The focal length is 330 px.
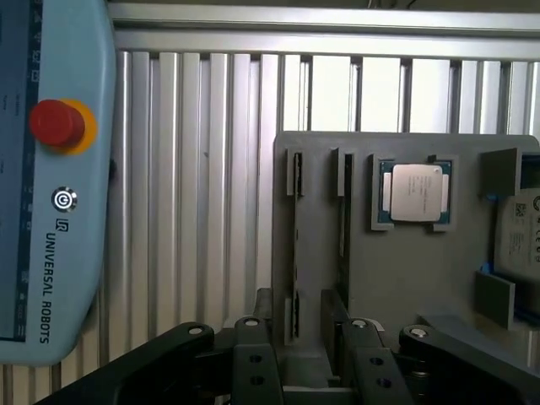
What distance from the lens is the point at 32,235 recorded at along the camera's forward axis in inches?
9.06

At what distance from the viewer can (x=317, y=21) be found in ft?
0.846

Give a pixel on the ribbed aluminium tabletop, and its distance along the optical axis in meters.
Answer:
(195, 186), 0.267 meters

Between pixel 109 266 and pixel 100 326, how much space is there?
0.051 meters

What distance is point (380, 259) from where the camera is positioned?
261 mm

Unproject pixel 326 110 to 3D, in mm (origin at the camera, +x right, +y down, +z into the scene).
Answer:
(45, -76, 263)

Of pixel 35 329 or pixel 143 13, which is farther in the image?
pixel 143 13

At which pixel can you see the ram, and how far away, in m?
(295,245), 0.248 m

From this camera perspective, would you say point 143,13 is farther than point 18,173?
Yes

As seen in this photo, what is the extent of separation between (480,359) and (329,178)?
7.26 inches

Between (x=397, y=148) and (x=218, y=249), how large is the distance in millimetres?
162

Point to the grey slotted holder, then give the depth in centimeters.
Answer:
(396, 279), 26.2 centimeters

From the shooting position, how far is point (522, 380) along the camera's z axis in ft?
0.248

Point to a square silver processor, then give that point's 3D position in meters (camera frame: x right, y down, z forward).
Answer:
(415, 192), at (0.108, -0.010, 0.245)

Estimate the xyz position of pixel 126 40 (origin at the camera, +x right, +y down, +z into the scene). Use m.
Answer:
(-0.113, -0.132, 0.262)

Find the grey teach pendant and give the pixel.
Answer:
(51,254)

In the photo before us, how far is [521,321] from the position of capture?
0.227 meters

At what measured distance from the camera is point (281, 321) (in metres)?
0.266

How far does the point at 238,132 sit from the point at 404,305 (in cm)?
19.1

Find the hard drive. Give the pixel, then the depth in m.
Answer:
(522, 237), 0.227 m

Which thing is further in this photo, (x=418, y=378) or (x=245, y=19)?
(x=245, y=19)

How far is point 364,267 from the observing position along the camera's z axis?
0.261 m

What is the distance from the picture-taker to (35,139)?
22.3 centimetres
